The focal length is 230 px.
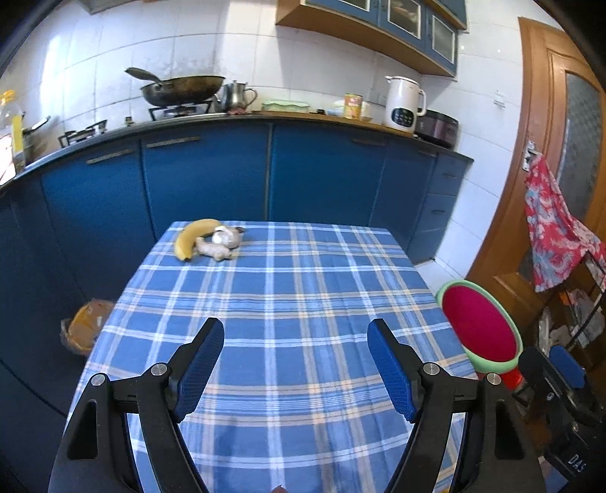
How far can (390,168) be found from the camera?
87.1cm

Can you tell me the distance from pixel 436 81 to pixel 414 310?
1666 millimetres

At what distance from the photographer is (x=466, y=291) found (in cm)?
44.9

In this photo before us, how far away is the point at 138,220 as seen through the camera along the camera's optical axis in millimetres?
582

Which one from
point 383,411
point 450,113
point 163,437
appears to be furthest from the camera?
point 450,113

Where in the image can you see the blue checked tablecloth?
(280, 303)

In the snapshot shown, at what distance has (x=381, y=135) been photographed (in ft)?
2.494

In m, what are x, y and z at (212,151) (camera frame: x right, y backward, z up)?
(-0.241, -0.578, 0.304)

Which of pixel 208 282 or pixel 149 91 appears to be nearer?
pixel 208 282

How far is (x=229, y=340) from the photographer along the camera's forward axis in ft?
0.922

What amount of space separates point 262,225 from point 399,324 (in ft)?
1.196

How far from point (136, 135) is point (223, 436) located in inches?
26.73

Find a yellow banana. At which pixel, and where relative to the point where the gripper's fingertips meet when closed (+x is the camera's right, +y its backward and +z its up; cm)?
(191,237), offset (-21.0, -29.9, 7.7)

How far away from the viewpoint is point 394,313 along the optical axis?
13.48 inches

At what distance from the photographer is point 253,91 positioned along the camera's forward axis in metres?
0.835

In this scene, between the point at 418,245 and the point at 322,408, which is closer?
the point at 322,408

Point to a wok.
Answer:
(182, 89)

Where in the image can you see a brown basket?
[85, 330]

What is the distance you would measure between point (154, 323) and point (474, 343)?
701mm

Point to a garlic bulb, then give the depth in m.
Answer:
(226,235), 0.434 m

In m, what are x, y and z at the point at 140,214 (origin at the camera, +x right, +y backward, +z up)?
(-0.470, -0.574, 0.133)

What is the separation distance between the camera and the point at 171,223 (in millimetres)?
642
